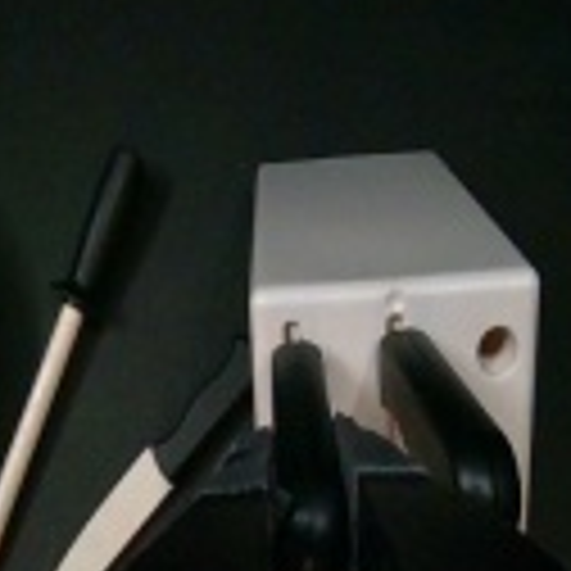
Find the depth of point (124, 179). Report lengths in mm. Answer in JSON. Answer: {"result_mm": 310}
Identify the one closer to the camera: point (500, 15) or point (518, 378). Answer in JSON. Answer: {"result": "point (518, 378)"}
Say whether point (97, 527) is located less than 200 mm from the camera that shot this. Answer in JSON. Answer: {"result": false}
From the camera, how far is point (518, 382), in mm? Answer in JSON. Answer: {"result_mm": 177}
